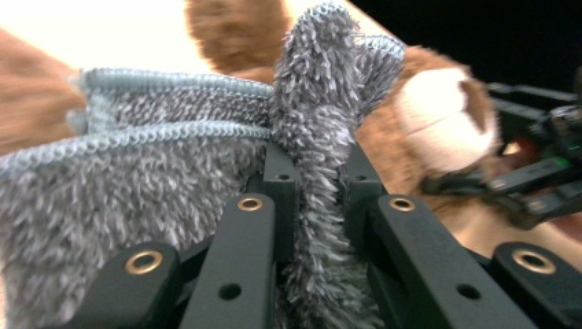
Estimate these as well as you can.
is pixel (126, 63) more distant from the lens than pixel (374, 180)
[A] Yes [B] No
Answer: [A]
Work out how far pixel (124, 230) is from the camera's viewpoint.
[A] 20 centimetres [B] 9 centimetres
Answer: [B]
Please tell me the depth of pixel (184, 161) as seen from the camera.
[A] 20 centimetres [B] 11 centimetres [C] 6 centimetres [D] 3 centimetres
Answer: [B]
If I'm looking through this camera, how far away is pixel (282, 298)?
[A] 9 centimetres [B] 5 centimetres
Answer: [A]
